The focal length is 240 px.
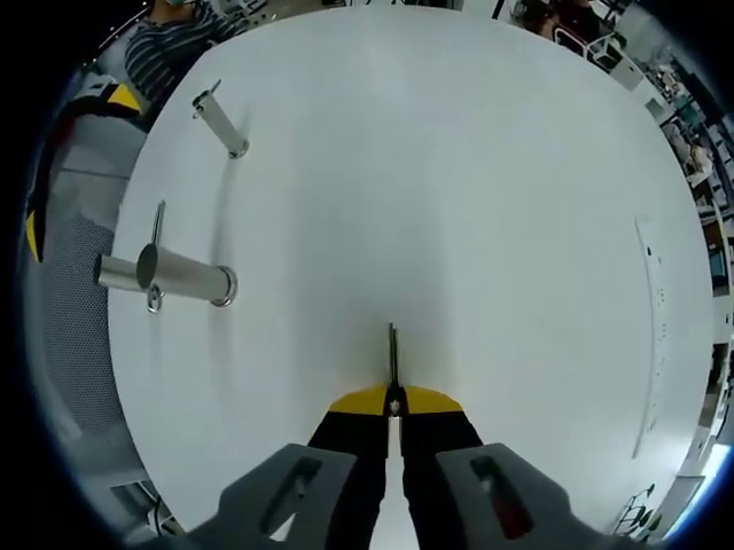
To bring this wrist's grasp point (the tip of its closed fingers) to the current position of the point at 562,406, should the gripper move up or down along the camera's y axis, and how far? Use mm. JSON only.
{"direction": "down", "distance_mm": 27}

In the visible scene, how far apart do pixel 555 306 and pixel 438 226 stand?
3.74 inches

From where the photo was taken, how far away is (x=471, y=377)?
0.403ft

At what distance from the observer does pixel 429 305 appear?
0.424ft

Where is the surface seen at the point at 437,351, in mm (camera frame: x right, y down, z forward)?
(29, 39, 125)

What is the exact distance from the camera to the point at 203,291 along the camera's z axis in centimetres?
10.4

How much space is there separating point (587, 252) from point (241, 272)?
245mm

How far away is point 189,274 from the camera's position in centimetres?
9.1

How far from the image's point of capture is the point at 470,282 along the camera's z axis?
0.431ft

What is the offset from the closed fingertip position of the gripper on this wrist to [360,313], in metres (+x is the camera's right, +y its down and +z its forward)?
(-0.016, -0.044, 0.002)

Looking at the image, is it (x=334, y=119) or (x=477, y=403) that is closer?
(x=477, y=403)

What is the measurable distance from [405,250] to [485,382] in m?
0.090

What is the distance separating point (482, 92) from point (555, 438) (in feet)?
0.969

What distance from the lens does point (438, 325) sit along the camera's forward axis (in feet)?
0.418

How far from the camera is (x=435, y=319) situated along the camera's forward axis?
0.420ft

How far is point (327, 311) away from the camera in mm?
128

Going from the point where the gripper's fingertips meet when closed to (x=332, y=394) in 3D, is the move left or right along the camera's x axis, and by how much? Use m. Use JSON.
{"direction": "left", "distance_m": 0.032}

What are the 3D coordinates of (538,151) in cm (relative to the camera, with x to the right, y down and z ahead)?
(12.9, -10.6, 14.9)

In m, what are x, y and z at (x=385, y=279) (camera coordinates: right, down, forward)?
(0.002, -0.001, 0.131)

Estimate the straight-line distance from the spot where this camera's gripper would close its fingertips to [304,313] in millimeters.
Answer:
64

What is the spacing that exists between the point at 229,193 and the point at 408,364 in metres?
0.164

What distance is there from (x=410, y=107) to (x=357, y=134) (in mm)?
51

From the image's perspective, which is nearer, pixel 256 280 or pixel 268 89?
pixel 256 280

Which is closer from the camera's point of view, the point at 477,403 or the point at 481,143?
the point at 477,403

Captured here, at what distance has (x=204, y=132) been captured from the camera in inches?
5.94
